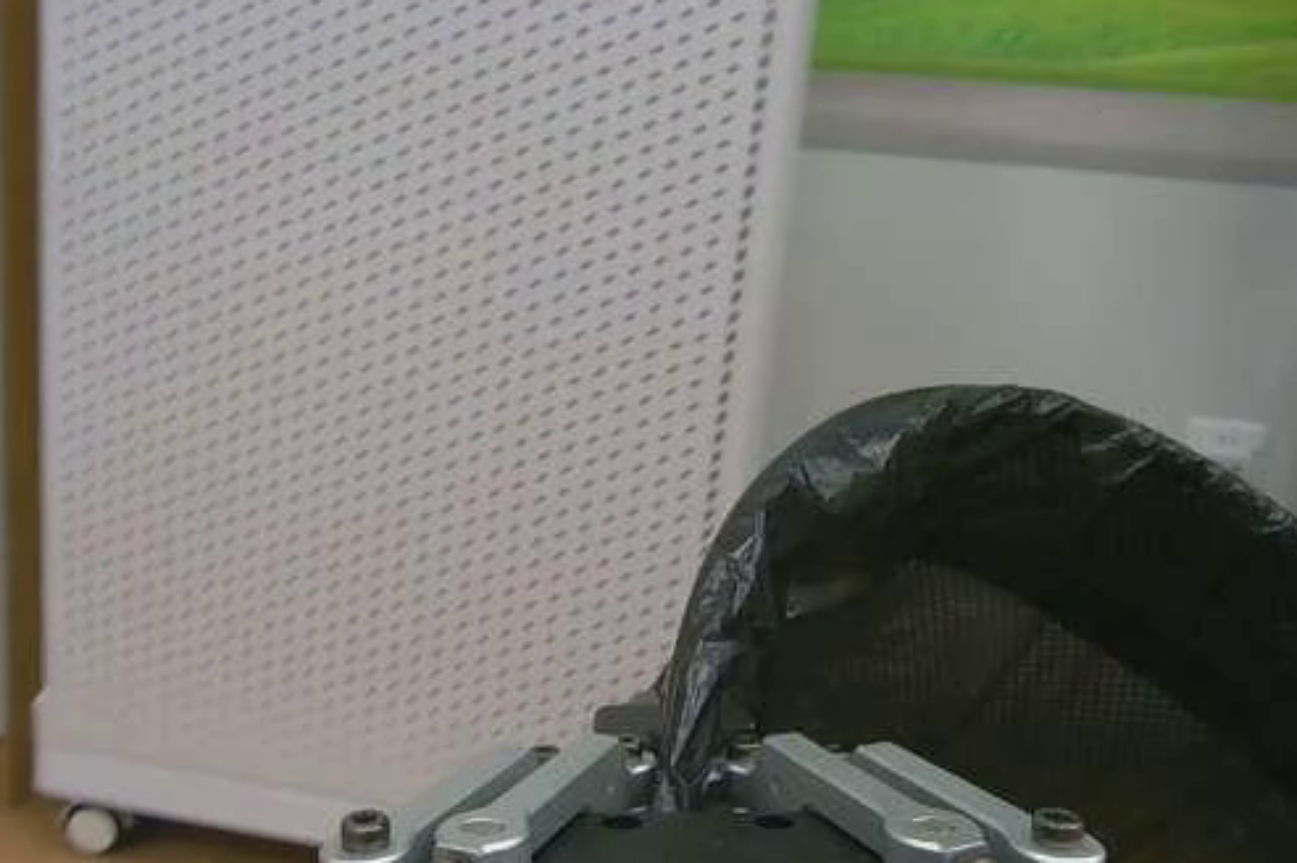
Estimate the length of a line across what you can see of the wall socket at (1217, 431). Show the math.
True size ≈ 7.9 cm
Edges: (1192, 418), (1257, 453)
Apparent size = √((1257 - 1192)² + (453 - 418)²) = 74 px
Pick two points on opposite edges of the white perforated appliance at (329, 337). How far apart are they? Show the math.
True size ≈ 55.4 cm
Edges: (43, 336), (766, 340)
Apparent size = √((766 - 43)² + (340 - 336)²) = 723 px
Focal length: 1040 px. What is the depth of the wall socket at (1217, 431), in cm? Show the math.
Depth = focal length · true size / apparent size = 1040 · 7.9 / 74 = 111.0 cm
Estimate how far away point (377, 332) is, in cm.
75.2
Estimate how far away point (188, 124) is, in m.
0.748
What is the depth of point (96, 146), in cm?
76.2
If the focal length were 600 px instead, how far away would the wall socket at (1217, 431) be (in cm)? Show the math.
Depth = focal length · true size / apparent size = 600 · 7.9 / 74 = 64.1 cm
